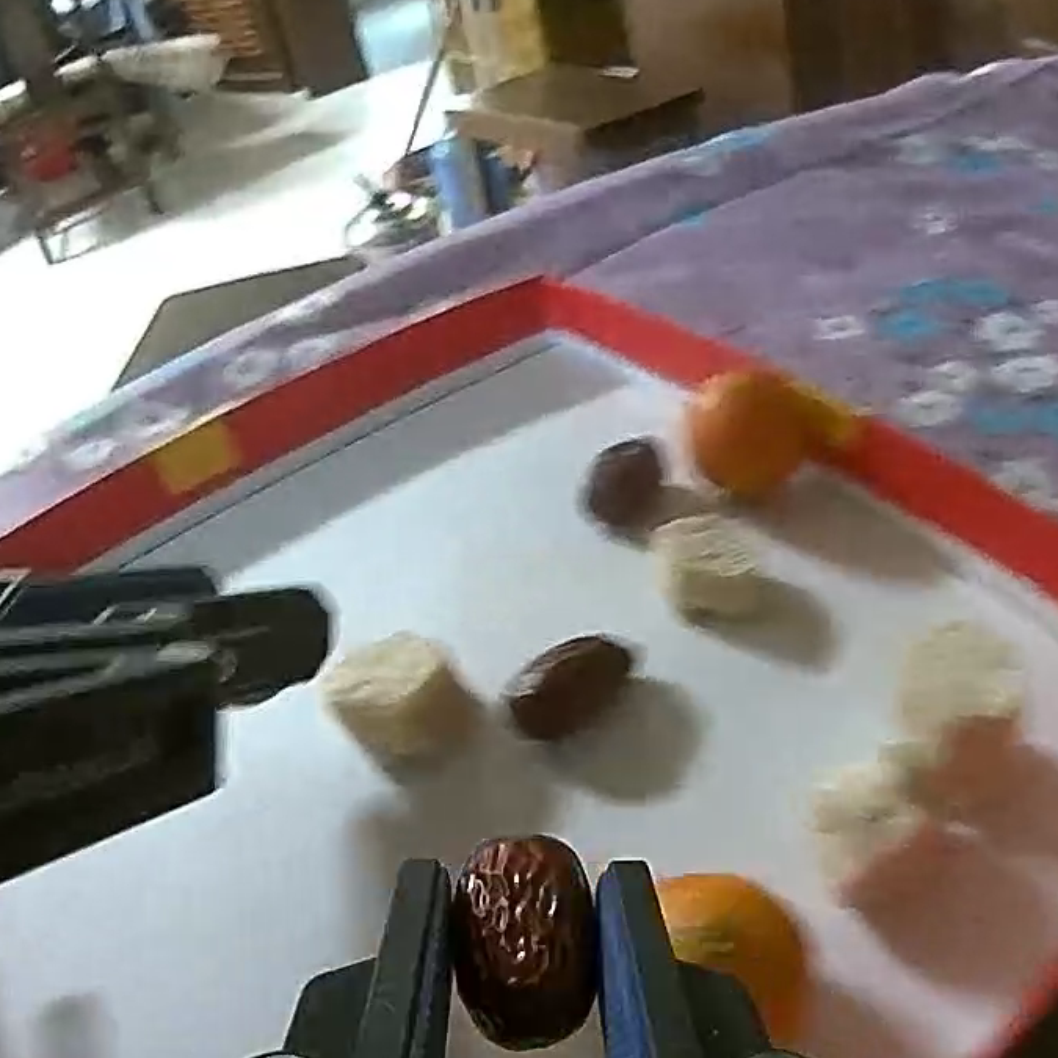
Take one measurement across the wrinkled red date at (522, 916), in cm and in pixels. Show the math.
True span: about 2.6 cm
Edges: (517, 837), (533, 1051)
Span in pixels = sqrt((533 - 517)^2 + (1051 - 837)^2) = 215 px
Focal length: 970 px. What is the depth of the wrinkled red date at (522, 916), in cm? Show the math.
Depth = focal length * true span / span in pixels = 970 * 2.6 / 215 = 11.7 cm
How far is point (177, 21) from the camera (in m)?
3.460
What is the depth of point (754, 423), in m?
0.234
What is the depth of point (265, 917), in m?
0.186
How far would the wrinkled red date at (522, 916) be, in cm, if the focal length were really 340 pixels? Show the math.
Depth = focal length * true span / span in pixels = 340 * 2.6 / 215 = 4.1 cm
